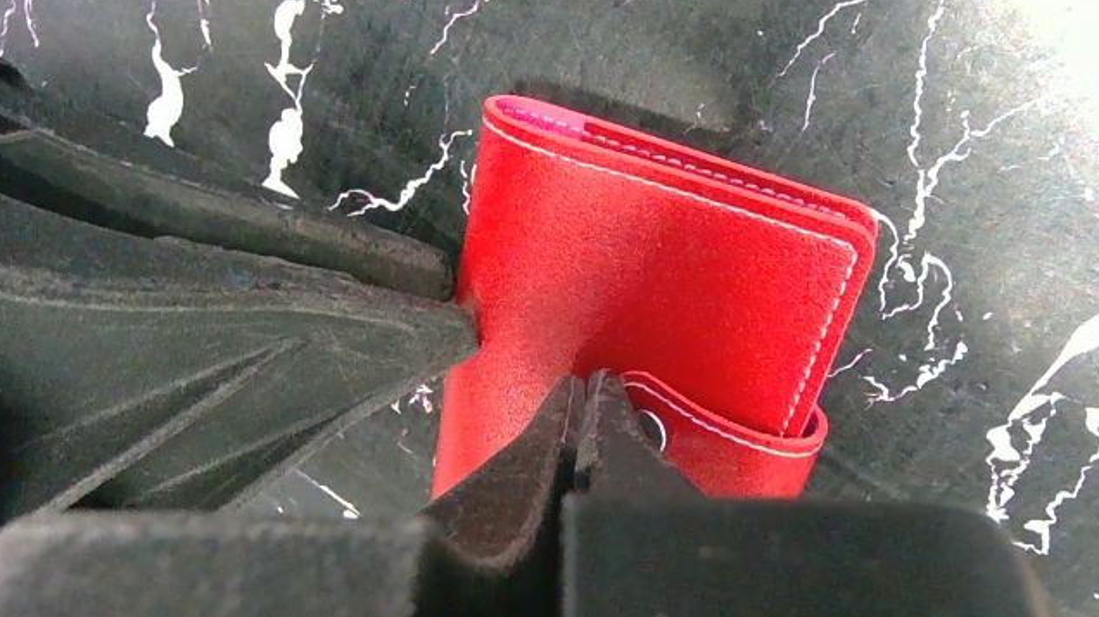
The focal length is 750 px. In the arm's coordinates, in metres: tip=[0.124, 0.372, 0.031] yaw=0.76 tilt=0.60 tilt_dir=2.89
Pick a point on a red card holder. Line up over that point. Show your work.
Red card holder: at (667, 268)
Where the gripper would land: (614, 356)
Error right in the image ≈ 0.016 m
Error up in the image ≈ 0.029 m
Image right, in the arm's axes = (cos(yaw), sin(yaw)) = (cos(0.76), sin(0.76)) = (0.725, 0.689)
Image up, in the arm's axes = (-sin(yaw), cos(yaw)) = (-0.689, 0.725)
Move = error right × image right + error up × image up = 0.016 × (0.725, 0.689) + 0.029 × (-0.689, 0.725) = (-0.008, 0.032) m
Target = tip + move = (0.124, 0.372) + (-0.008, 0.032) = (0.116, 0.404) m
Distance to move = √((-0.008)² + 0.032²) = 0.033 m
Lined up before moving (within 0.02 m)? 0.033 ≥ 0.02, so no
